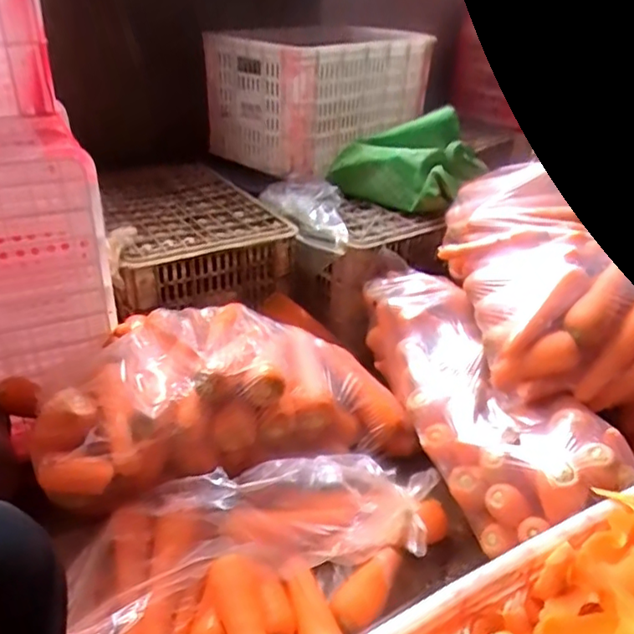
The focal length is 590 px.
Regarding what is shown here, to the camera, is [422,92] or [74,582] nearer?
[74,582]

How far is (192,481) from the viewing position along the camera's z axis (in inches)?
28.35

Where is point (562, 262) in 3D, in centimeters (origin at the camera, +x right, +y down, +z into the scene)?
(35.5, -7.9, 85.1)

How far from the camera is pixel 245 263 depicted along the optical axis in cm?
100.1

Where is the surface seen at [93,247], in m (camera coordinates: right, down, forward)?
(-0.298, -0.092, 0.782)

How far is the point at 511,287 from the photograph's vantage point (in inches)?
33.59

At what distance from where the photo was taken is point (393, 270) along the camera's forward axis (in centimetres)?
103.3

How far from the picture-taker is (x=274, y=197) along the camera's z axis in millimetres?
1095

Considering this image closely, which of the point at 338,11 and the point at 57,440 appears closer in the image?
the point at 57,440

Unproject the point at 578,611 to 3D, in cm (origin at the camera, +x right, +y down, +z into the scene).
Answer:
(21.7, 24.5, 48.8)

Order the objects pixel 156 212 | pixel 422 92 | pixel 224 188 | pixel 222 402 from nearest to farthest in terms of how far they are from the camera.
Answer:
pixel 222 402
pixel 156 212
pixel 224 188
pixel 422 92

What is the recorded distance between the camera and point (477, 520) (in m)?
0.757

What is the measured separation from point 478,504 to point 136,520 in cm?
42.9

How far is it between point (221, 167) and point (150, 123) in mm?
206

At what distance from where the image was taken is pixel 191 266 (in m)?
0.942

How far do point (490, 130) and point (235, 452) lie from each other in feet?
3.994

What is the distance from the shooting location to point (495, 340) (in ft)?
2.689

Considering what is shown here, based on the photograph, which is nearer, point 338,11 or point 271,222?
point 271,222

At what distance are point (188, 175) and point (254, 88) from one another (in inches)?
8.28

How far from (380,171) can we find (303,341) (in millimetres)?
378

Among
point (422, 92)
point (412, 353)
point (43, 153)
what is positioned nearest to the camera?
point (43, 153)

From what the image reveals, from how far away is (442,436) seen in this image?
0.808 m

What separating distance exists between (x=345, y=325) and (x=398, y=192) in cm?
26.7
